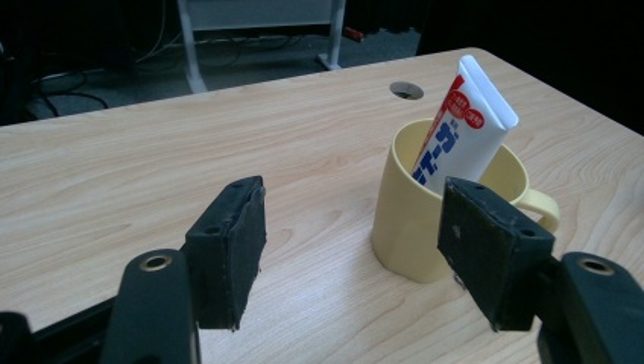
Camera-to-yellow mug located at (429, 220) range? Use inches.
7.8
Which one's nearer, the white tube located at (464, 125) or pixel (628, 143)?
white tube located at (464, 125)
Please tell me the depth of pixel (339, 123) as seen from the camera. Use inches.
15.5
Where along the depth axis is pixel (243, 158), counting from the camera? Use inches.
13.2
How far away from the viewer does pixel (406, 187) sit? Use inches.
7.8
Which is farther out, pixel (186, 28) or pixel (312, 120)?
pixel (186, 28)
